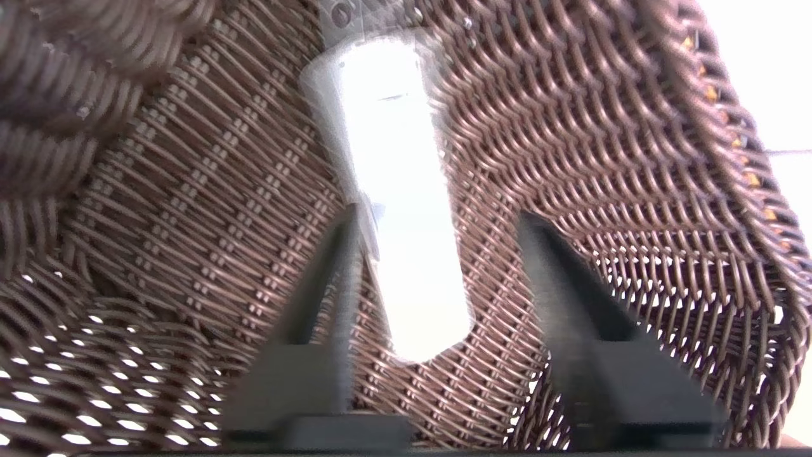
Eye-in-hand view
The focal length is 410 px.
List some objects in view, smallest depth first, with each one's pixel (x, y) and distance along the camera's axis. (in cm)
1. brown wicker basket: [167, 183]; 13.8 cm
2. white rectangular package: [368, 99]; 14.5 cm

